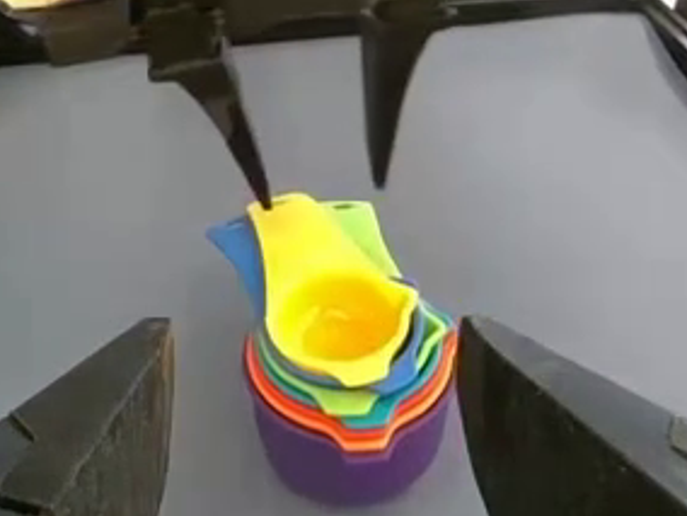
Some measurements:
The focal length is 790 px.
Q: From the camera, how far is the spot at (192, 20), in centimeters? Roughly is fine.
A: about 27cm
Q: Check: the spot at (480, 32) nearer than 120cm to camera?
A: yes
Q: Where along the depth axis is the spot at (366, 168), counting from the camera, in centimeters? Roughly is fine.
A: about 50cm
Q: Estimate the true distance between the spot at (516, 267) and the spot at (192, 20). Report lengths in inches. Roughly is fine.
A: about 9in
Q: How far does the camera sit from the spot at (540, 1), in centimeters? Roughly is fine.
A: about 65cm
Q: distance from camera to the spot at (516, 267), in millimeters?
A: about 427mm
